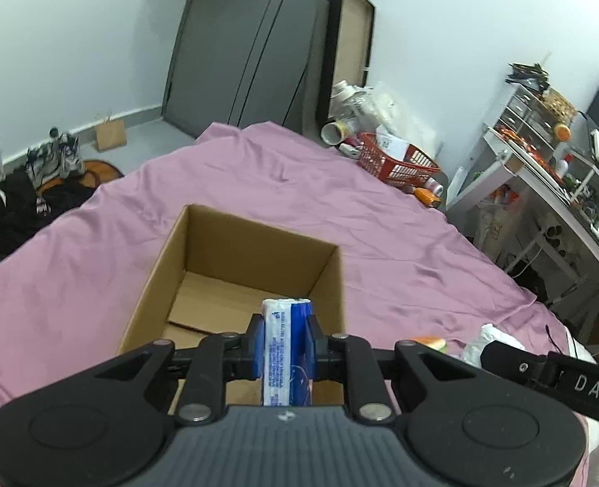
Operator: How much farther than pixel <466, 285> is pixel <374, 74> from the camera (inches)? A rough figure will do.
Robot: 19
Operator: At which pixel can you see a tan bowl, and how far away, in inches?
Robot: not in frame
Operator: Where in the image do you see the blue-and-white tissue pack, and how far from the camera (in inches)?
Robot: <287, 345>, 5 inches
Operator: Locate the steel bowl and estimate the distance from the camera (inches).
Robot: no steel bowl visible
